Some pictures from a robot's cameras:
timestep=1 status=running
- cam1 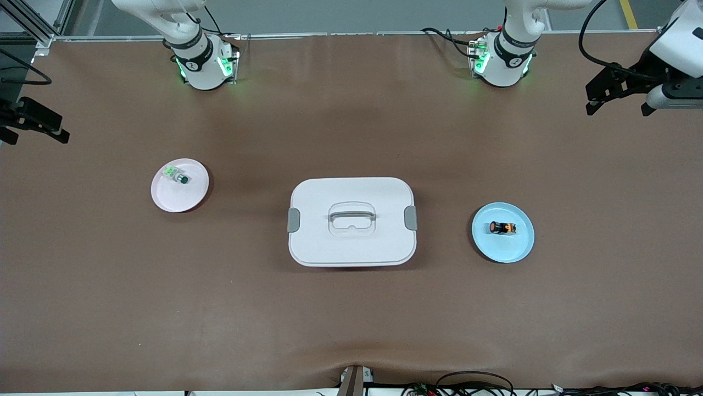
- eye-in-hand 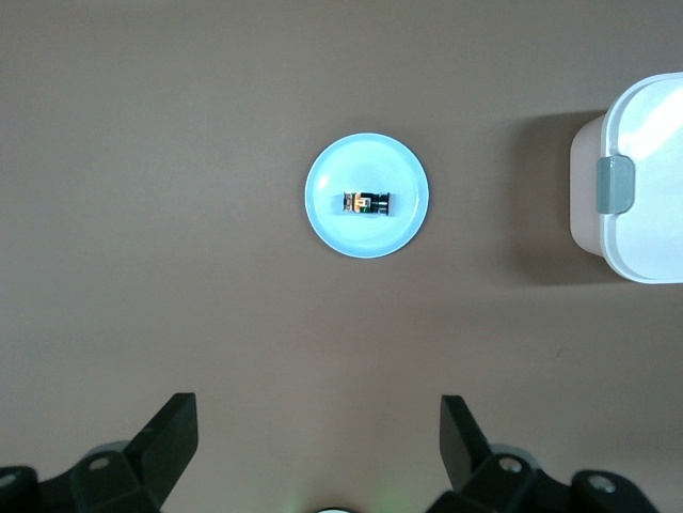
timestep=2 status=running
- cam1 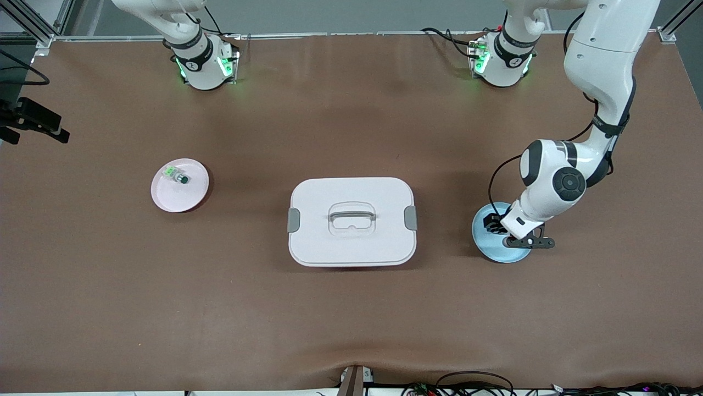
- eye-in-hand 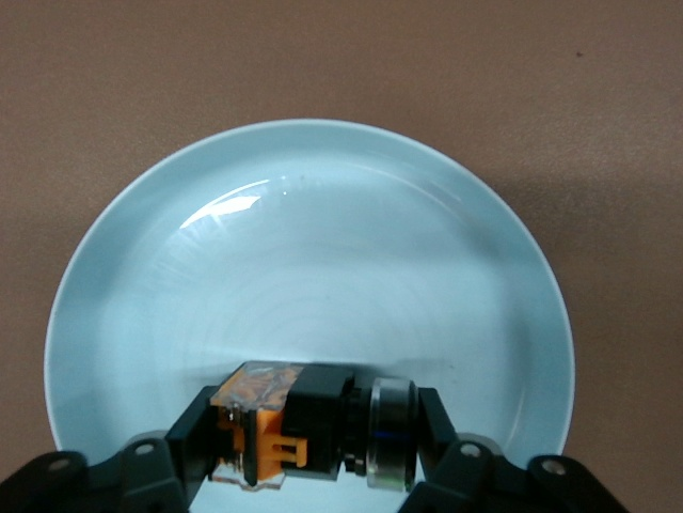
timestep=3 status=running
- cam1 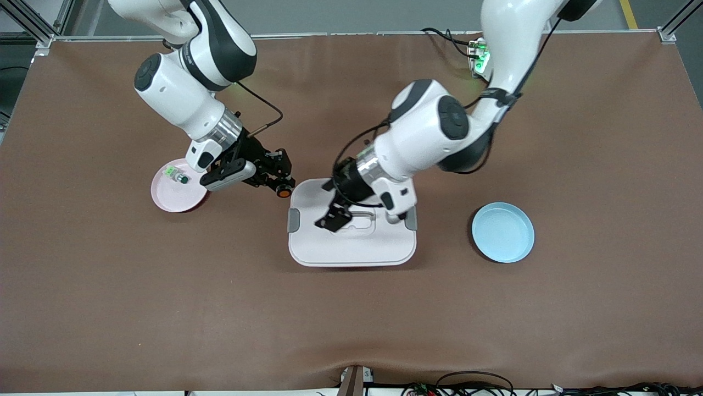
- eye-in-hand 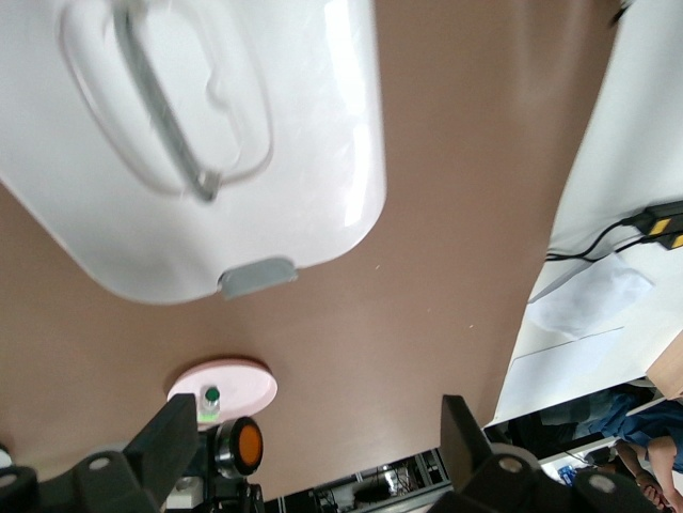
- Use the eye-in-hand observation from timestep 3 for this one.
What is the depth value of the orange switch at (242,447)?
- Depth: 38.2 cm.
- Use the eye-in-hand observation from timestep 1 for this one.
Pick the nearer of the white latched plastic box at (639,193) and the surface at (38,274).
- The white latched plastic box at (639,193) sits closer.
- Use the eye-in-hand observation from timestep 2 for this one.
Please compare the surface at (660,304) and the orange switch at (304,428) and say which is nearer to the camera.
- The orange switch at (304,428) is the nearer one.
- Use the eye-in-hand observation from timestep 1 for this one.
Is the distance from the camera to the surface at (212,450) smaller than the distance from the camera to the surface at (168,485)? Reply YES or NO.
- NO
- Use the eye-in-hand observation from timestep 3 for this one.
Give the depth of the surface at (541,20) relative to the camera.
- 41.1 cm or so.
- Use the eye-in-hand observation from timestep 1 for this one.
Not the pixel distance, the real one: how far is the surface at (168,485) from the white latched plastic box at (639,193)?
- ~54.3 cm
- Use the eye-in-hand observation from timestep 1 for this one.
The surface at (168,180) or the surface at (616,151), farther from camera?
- The surface at (168,180) is more distant.
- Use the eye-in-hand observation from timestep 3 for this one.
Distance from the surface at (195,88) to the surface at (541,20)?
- 36.2 cm or so.
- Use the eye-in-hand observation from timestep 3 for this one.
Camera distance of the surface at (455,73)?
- That's 42.6 cm.
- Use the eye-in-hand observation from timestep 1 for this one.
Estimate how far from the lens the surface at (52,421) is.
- Estimated at 71.5 cm.
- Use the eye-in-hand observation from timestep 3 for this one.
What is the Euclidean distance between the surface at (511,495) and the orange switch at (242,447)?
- About 34.0 cm apart.
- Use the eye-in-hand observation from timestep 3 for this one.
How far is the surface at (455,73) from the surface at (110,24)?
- Roughly 32.9 cm.
